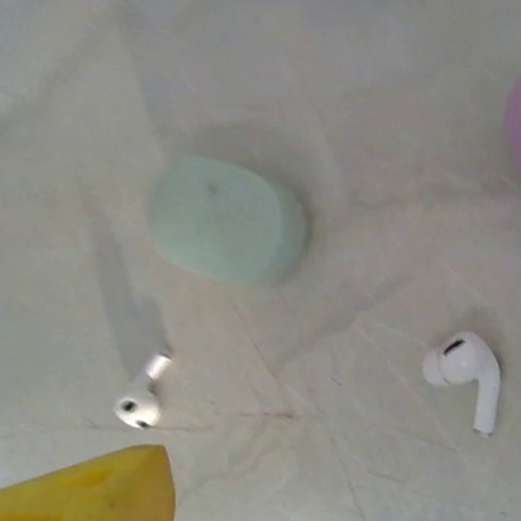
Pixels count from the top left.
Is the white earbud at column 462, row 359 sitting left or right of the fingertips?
Right!

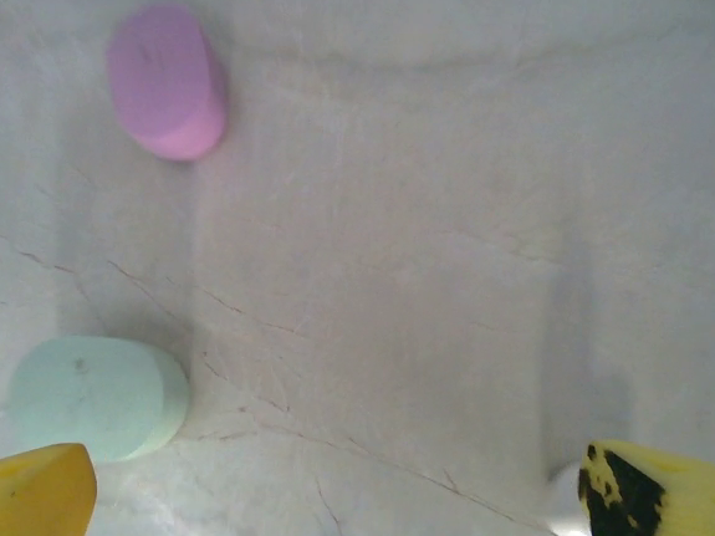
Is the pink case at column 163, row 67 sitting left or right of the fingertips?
Left!

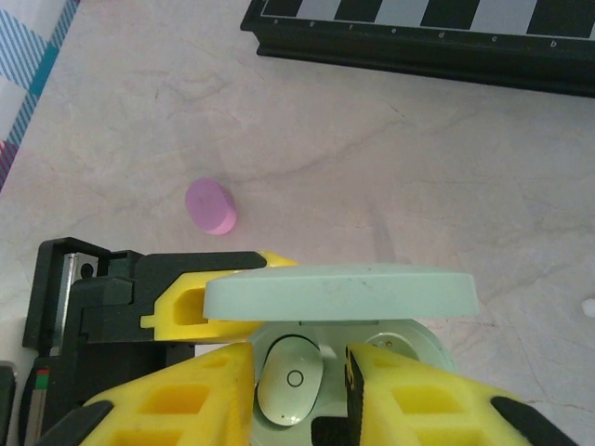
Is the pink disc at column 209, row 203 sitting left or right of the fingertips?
Left!

